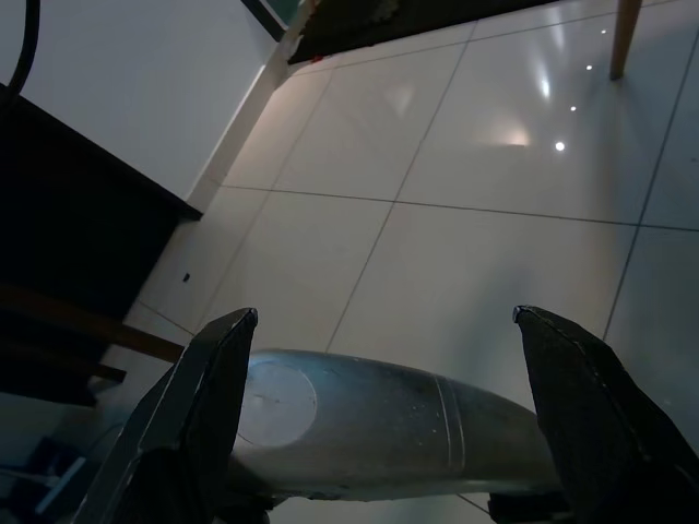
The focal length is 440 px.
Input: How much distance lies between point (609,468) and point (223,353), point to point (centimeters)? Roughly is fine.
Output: 7 cm
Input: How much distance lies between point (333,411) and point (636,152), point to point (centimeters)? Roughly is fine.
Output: 88 cm
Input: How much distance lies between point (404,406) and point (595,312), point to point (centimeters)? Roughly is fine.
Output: 66 cm
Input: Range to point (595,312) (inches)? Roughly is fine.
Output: 32 in
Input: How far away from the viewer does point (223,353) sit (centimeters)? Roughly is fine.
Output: 9 cm
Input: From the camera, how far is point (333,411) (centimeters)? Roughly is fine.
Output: 27 cm
